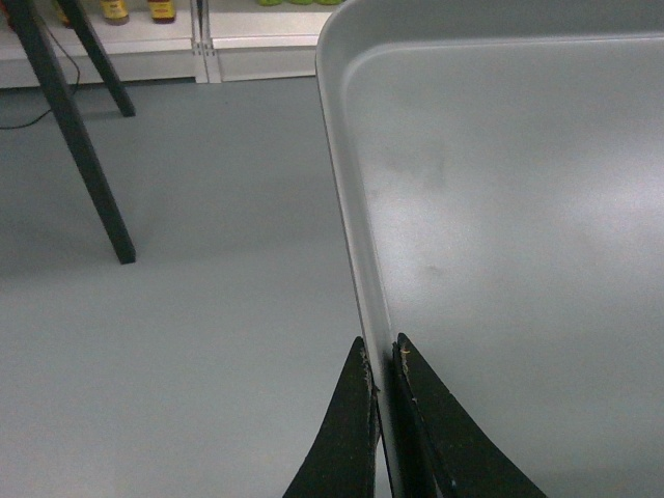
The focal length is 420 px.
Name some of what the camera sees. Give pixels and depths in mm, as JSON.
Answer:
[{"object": "tray", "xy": [498, 208], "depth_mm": 119}]

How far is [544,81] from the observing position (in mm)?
139

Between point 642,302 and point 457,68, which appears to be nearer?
point 642,302

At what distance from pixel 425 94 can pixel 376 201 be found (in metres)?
0.046

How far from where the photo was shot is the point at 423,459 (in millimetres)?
74

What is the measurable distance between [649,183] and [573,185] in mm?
29

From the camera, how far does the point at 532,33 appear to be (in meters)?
0.150

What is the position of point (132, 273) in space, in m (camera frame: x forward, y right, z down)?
(1.023, -0.506, 0.040)

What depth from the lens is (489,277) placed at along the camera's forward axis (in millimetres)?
117

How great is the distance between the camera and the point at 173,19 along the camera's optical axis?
130.7 cm

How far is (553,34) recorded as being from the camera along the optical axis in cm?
15.0

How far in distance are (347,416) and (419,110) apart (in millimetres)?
97

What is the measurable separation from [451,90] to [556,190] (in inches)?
1.83

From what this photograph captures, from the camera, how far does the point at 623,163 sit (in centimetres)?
12.8

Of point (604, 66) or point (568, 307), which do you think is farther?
point (604, 66)

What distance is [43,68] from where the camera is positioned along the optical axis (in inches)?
29.63

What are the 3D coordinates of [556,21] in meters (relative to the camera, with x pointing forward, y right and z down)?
(0.155, 0.081, -0.088)

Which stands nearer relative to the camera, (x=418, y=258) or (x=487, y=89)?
(x=418, y=258)
